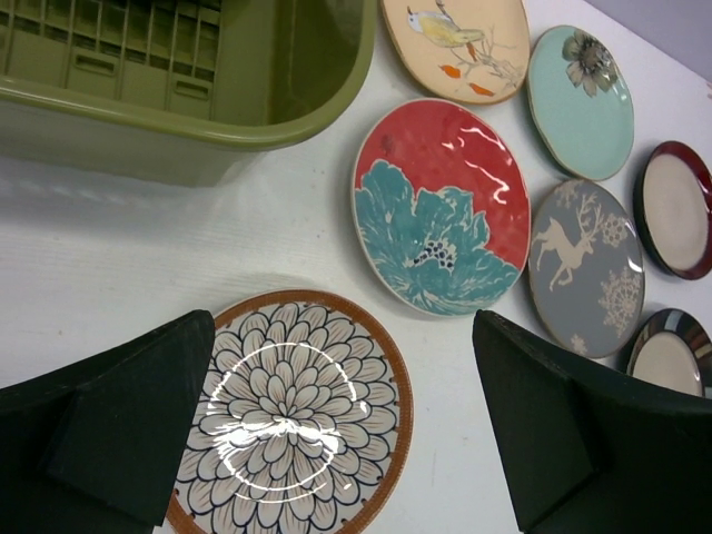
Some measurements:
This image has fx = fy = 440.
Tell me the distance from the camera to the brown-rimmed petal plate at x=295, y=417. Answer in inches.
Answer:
13.5 inches.
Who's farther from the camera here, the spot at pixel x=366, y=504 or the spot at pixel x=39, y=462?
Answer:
The spot at pixel x=366, y=504.
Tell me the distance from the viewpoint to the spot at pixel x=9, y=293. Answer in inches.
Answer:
10.9 inches.
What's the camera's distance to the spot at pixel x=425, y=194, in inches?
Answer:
16.5 inches.
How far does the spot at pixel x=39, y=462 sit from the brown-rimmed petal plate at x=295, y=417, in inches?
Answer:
11.2 inches.
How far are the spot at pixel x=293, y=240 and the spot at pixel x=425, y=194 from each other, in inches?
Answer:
5.5 inches.
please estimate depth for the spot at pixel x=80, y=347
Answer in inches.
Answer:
11.5 inches.
